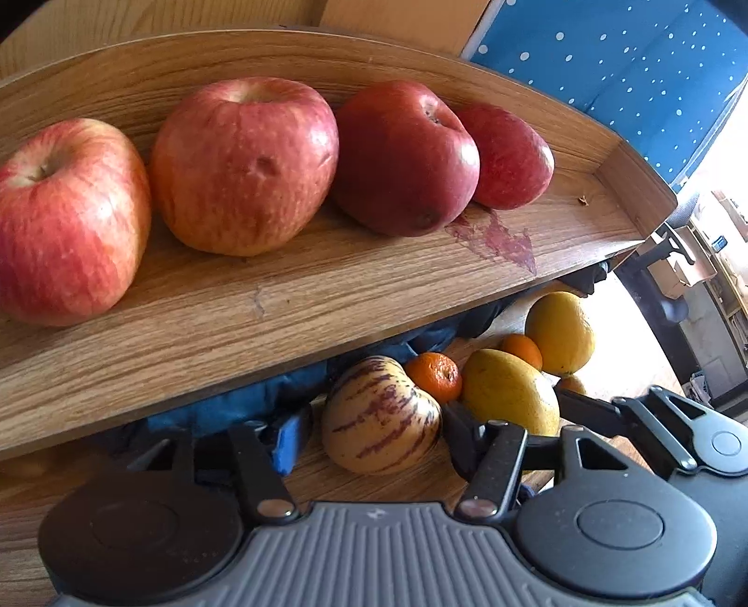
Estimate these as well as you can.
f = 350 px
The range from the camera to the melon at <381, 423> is 0.13m.
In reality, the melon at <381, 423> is 0.05m wide.
